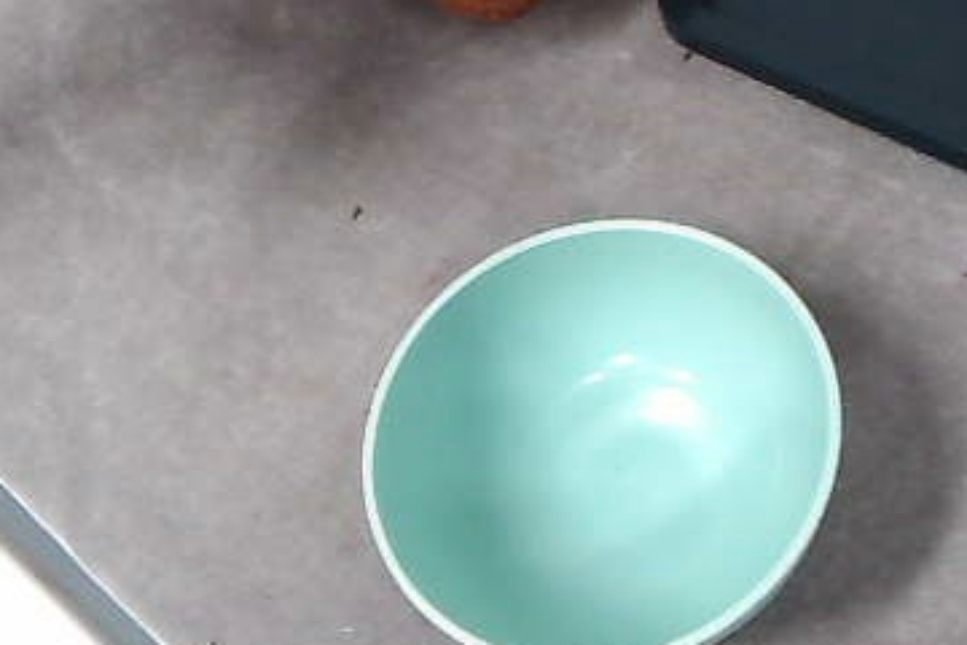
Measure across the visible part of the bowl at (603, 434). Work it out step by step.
Real size ≈ 12.1 cm
Opposite edges: (363, 447), (839, 447)
Size in pixels = 839 - 363 = 476 px
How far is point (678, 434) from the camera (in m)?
0.345
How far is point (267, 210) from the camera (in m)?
0.436
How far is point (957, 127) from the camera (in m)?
0.347
